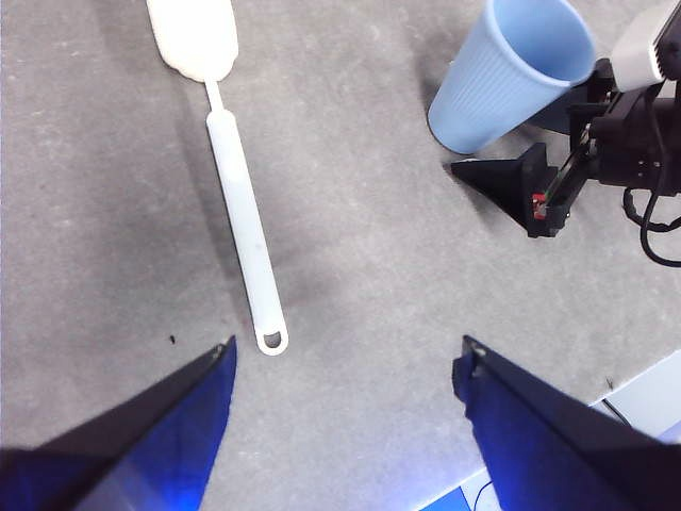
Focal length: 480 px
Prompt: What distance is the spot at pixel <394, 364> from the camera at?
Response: Estimated at 32.8 cm.

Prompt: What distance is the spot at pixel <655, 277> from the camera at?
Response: Estimated at 42.4 cm.

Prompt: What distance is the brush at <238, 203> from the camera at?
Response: Estimated at 31.5 cm.

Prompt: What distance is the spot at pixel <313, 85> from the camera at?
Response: Estimated at 38.6 cm.

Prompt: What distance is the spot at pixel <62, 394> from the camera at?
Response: Estimated at 26.7 cm.

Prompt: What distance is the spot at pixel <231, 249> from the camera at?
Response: Estimated at 32.1 cm.

